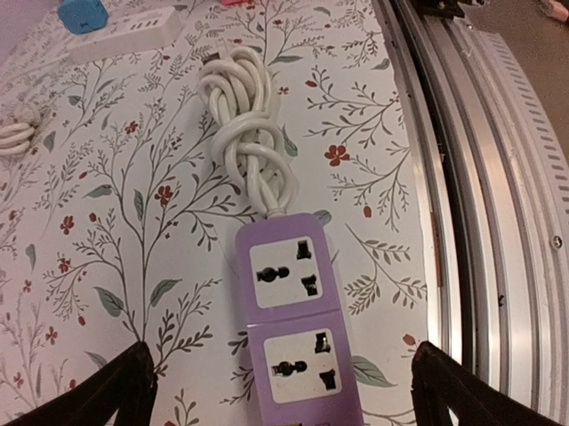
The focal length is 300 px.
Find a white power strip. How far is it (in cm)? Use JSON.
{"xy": [155, 28], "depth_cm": 27.9}
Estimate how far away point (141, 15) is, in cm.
29.5
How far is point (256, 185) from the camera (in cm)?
18.6
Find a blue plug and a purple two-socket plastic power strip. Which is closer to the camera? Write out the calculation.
Blue plug: pixel (82, 17), depth ≈ 27.3 cm
Purple two-socket plastic power strip: pixel (336, 407), depth ≈ 12.3 cm
Comparison: 12.3 < 27.3
Closer to the camera: purple two-socket plastic power strip
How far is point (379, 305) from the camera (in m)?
0.17
